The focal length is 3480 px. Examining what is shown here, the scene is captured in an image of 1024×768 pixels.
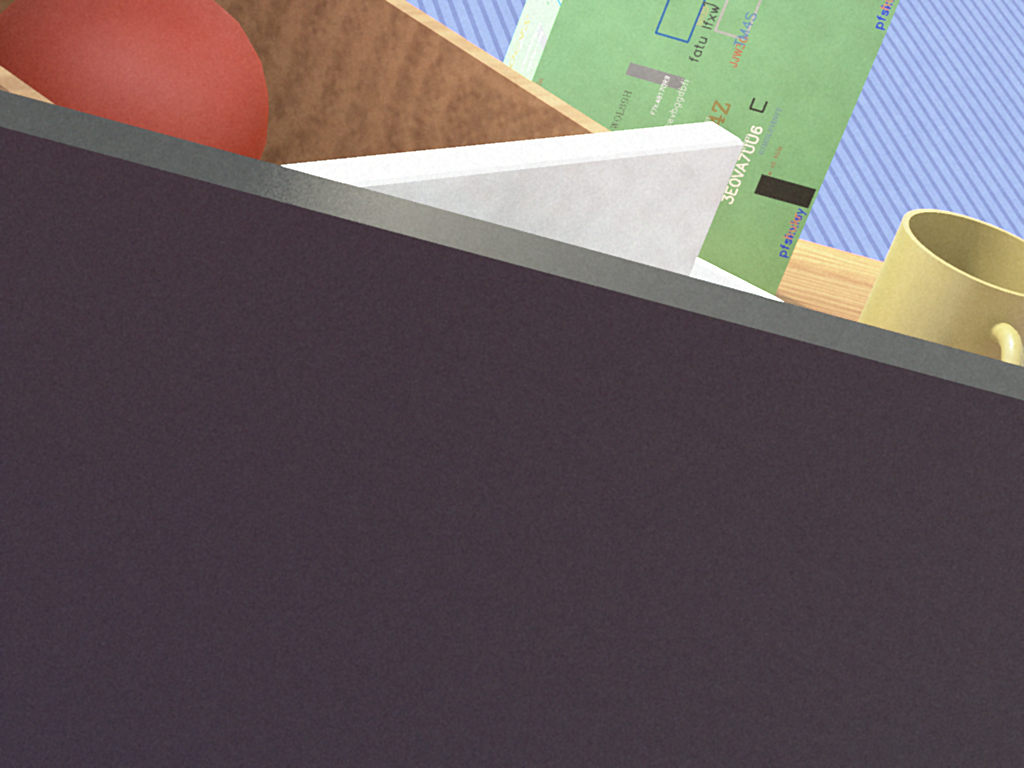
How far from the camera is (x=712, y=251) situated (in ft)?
5.728

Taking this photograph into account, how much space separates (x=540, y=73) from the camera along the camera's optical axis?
168.7cm

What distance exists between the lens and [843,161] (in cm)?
504.4

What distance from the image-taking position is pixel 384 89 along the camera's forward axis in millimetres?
983

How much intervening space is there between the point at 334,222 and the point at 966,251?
3.253ft

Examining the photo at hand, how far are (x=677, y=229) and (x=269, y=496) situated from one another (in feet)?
0.639

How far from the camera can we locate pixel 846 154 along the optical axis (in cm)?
507.8

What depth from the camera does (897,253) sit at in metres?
1.640

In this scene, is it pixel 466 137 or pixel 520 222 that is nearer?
pixel 520 222

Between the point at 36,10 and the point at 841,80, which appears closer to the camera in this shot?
the point at 36,10

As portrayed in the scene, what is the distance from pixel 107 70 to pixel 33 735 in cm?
19.9

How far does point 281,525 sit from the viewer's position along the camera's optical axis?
30.26 inches

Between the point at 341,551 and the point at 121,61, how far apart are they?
0.614 ft

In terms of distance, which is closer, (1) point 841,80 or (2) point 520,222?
(2) point 520,222

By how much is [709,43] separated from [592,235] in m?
0.818

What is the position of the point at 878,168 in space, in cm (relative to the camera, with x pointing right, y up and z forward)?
(53.4, 31.4, 507.3)

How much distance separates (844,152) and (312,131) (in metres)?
4.126

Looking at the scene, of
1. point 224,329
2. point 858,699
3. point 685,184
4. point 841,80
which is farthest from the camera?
point 841,80

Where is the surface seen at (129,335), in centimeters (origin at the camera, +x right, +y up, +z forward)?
(-8.1, 1.0, 74.2)

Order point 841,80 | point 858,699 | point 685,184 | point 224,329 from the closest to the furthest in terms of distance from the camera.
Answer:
point 224,329 < point 858,699 < point 685,184 < point 841,80

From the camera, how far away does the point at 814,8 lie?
169.3 cm

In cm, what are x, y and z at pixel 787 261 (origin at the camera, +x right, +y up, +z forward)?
(13.9, 6.2, 175.5)

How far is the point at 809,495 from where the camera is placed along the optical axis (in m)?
0.786
